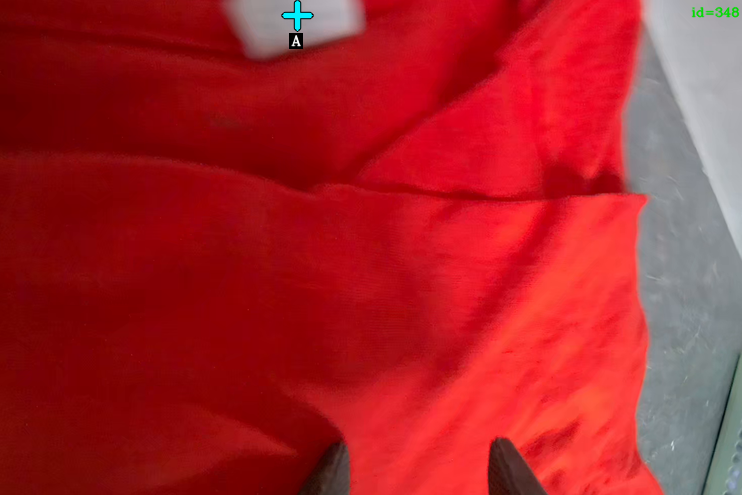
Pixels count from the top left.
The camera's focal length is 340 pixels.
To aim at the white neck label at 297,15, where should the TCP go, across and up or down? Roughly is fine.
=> 1 in to the left, then 4 in up
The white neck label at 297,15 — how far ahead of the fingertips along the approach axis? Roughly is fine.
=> 1 in
